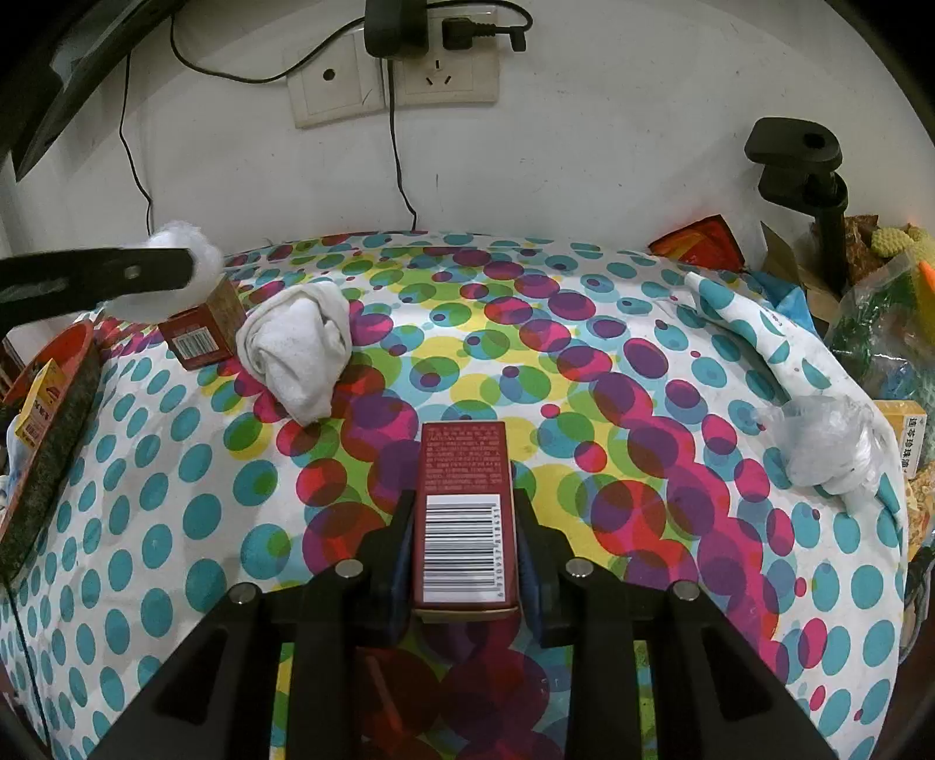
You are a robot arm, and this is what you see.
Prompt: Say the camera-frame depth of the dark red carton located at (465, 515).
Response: 9.7 centimeters.

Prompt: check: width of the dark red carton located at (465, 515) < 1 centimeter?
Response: No.

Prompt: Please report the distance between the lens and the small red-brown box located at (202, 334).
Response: 17.7 centimeters.

